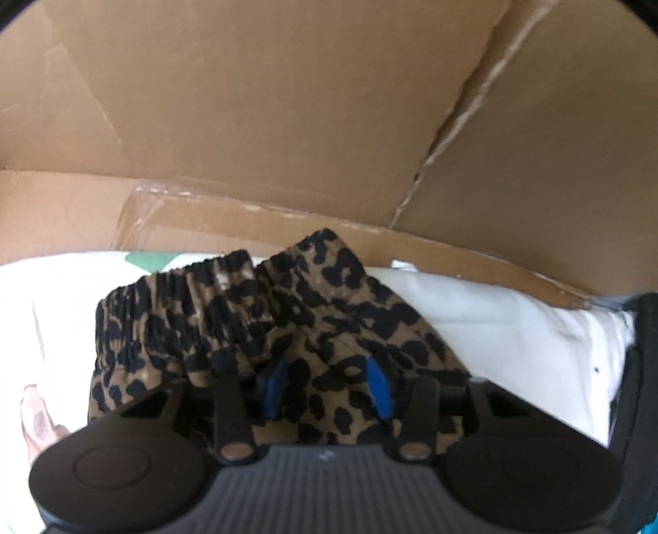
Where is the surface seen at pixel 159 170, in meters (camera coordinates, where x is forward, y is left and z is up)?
(0.180, 0.119, 0.082)

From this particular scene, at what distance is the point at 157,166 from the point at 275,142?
0.093m

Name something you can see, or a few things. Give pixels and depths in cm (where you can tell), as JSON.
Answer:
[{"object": "leopard-print garment", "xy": [255, 324], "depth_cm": 13.6}, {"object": "white bedspread", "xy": [473, 320]}]

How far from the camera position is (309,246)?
163 millimetres

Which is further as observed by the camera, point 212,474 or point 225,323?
point 225,323

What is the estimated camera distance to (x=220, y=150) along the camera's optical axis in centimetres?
16.2

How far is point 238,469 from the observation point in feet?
0.170

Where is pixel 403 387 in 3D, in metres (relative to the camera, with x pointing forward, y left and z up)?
(0.095, -0.025, -0.033)

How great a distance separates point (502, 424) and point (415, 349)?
0.261ft

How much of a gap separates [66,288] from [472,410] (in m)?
0.238

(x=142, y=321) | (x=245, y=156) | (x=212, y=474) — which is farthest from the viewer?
(x=245, y=156)

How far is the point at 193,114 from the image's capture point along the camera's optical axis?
133 mm

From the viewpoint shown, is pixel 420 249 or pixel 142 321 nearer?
pixel 142 321

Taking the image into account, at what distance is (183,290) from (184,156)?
0.315 feet

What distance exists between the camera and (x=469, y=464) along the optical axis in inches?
1.97

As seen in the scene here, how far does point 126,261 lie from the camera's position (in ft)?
0.547

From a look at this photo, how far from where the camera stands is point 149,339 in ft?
0.391

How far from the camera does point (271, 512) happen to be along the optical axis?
0.041 m
